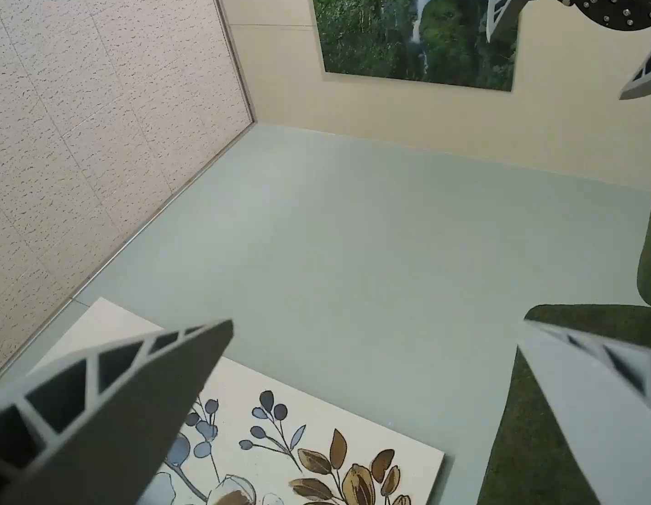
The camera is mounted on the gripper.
**Quick check: how far is the surface at <155, 123> from the surface at <542, 75>?
a: 1.53 m
b: 0.81 m
c: 2.89 m**
a: 1.53 m

**What's the range from the camera to the surface at <155, 123>?
a: 3.94 m
b: 1.82 m**
b: 1.82 m

**How much distance separates the camera from the surface at <298, 137>?
a: 2.15 m
b: 3.46 m**
a: 2.15 m

**depth of the surface at <480, 309>
a: 1.33 m
b: 10.95 m
c: 2.69 m
d: 5.42 m**
a: 1.33 m

**Depth of the surface at <575, 75> from the viewer?
a: 1.38 m
b: 0.36 m
c: 0.71 m
d: 2.69 m**
a: 1.38 m

